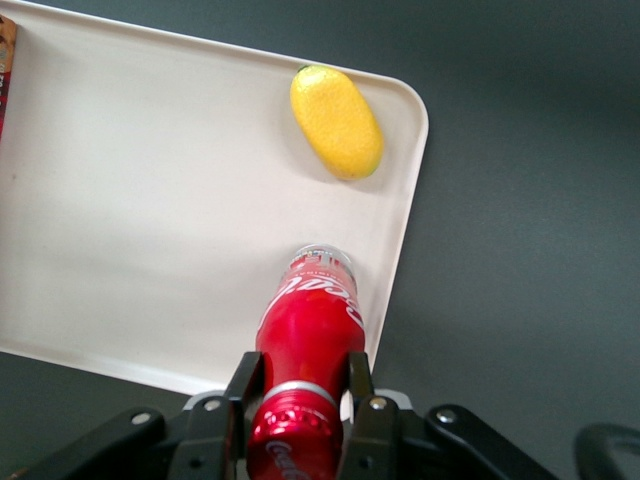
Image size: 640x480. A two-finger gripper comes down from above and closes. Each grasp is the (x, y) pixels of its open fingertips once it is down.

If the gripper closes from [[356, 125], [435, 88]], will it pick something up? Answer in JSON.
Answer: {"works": false, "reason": "finger_hits_object"}

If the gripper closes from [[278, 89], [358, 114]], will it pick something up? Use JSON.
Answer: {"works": false, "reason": "finger_hits_object"}

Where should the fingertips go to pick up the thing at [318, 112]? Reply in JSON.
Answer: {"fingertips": [[296, 152], [375, 101]]}

